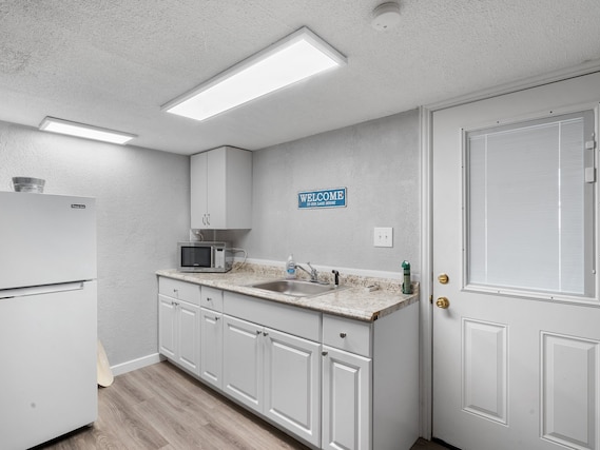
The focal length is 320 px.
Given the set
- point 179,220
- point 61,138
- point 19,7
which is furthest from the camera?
point 179,220

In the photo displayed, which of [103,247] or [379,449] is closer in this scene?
[379,449]

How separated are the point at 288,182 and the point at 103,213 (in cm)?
175

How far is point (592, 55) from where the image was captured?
5.07 ft

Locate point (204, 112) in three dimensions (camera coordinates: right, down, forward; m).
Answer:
(-0.66, -0.78, 2.18)

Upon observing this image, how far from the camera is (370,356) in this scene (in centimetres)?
166

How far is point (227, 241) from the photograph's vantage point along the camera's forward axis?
12.1 ft

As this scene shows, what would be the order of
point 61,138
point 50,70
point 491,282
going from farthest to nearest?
point 61,138, point 491,282, point 50,70

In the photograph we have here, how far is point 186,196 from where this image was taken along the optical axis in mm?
3562

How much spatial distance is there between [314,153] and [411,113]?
884 millimetres

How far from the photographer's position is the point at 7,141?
2.41m

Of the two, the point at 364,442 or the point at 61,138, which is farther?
the point at 61,138

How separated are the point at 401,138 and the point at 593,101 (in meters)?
1.00

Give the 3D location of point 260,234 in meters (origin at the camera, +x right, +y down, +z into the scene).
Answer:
(-0.41, 0.10, 3.28)

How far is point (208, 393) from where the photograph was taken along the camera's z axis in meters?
2.68

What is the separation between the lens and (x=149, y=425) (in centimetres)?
224

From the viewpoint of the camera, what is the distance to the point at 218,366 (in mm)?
2543

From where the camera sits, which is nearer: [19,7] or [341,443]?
[19,7]

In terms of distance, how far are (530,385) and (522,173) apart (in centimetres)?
118

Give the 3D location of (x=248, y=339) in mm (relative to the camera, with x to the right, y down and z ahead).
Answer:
(-378, 835, 2300)

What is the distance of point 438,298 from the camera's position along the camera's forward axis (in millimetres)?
2096

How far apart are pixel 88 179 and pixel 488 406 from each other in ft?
11.5

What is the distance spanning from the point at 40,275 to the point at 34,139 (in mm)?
1236
